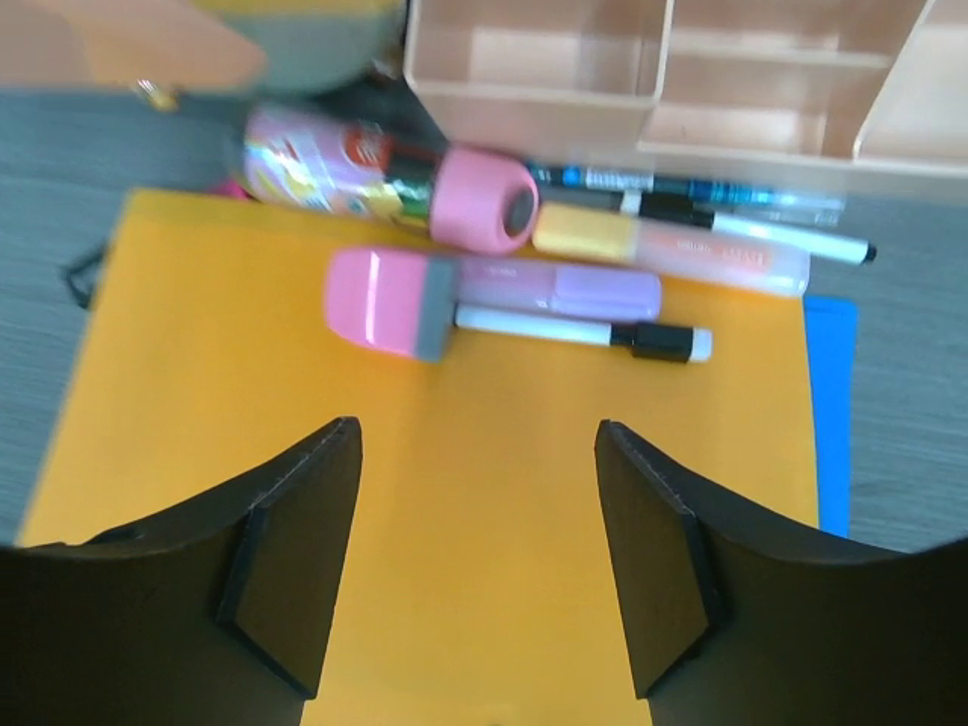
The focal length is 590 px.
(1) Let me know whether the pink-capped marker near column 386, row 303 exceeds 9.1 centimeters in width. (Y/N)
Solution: N
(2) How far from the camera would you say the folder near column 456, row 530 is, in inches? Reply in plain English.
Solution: From the lens, the folder near column 456, row 530 is about 9.4 inches away.
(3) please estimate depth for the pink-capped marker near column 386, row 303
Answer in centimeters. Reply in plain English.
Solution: Along the camera's viewing axis, the pink-capped marker near column 386, row 303 is 24.0 centimeters out.
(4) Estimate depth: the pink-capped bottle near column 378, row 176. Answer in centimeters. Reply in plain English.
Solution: The pink-capped bottle near column 378, row 176 sits 24.6 centimeters from the camera.
